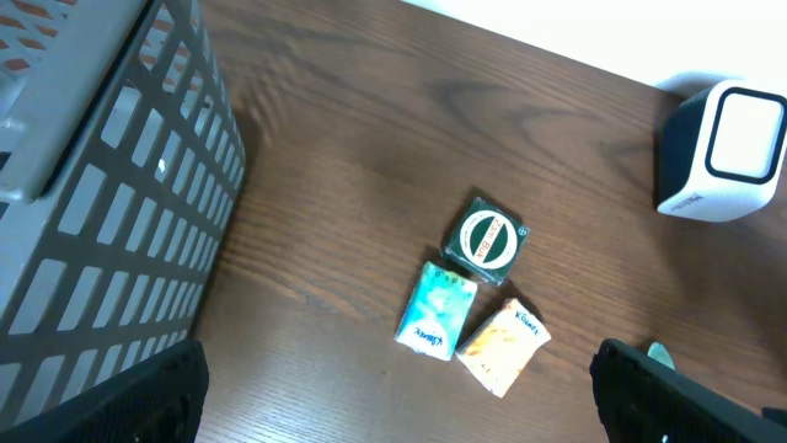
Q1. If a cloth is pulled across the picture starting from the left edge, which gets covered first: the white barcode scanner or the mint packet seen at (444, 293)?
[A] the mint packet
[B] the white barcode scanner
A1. [A] the mint packet

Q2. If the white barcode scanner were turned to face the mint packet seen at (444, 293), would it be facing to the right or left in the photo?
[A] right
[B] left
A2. [B] left

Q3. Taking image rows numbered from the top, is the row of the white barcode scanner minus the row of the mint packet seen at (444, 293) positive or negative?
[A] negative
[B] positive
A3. [A] negative

